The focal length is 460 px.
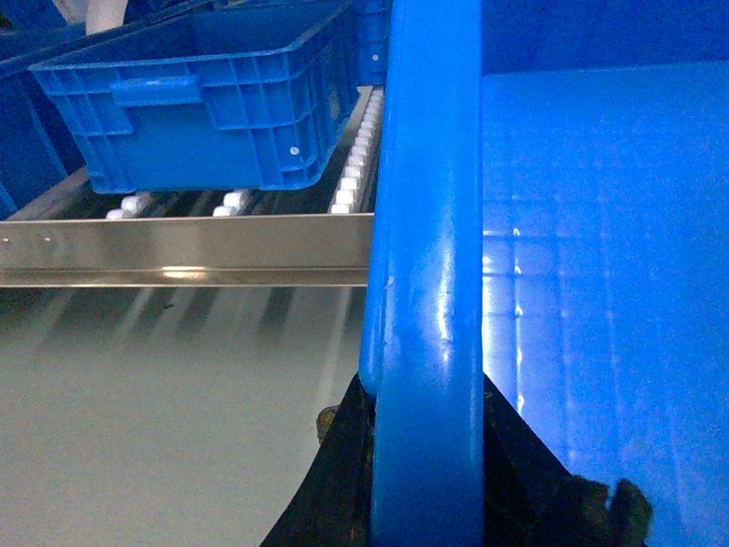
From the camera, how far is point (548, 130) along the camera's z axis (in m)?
0.265

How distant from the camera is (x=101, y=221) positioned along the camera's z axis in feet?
1.744

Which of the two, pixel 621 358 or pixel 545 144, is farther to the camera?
pixel 545 144

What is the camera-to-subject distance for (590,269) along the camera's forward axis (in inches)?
9.13

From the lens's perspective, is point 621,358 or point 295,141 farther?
point 295,141

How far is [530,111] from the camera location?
27.2 centimetres

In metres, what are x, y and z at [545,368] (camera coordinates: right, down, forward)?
(0.078, 0.039, 0.216)

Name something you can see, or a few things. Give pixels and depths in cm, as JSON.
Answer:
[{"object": "blue box", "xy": [206, 103], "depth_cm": 52.2}]

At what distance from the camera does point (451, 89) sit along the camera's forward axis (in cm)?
8.5

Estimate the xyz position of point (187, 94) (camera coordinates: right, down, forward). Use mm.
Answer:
(-210, -212, 512)

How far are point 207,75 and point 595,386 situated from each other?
1.622 feet

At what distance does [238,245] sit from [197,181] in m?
0.134

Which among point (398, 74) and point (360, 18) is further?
point (360, 18)

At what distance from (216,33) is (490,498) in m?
1.019

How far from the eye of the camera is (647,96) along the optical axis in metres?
0.270

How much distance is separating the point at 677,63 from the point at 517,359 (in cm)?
21.3

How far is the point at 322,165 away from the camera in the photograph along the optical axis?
624 mm

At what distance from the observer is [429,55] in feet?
0.290
